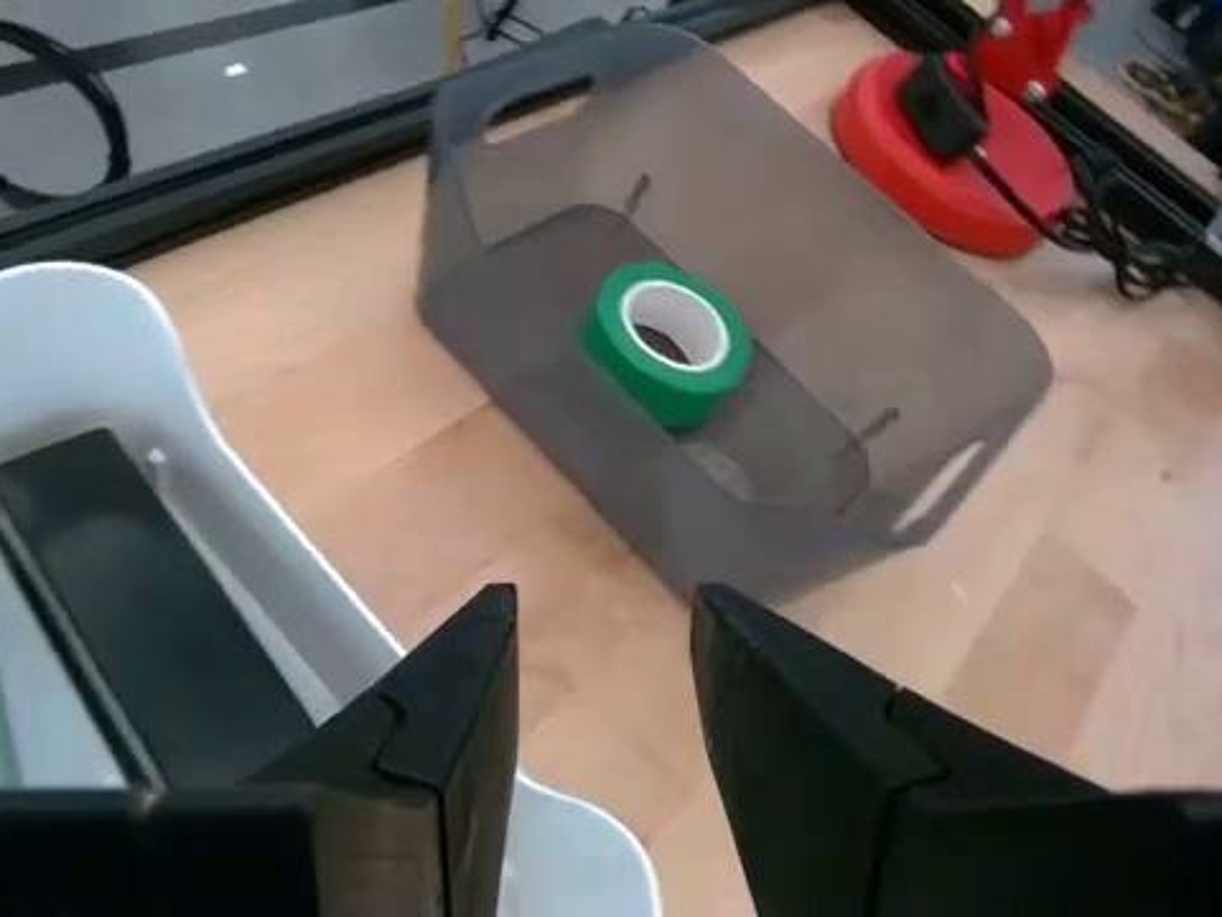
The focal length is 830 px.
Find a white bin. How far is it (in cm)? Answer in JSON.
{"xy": [87, 352], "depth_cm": 19.5}
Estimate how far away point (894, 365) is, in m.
0.323
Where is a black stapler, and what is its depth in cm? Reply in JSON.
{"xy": [126, 597], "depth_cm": 17.9}
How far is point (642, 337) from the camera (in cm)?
32.0
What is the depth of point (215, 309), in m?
0.287
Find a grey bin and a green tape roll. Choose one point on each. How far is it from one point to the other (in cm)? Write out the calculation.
Grey bin: pixel (899, 281), depth: about 30.8 cm
Green tape roll: pixel (668, 345), depth: about 32.3 cm
Offset across the image: about 8.8 cm
Depth offset = 32.3 - 30.8 = 1.5 cm
Distance = sqrt(offset across the image^2 + depth offset^2) = sqrt(8.8^2 + 1.5^2) = 8.9 cm
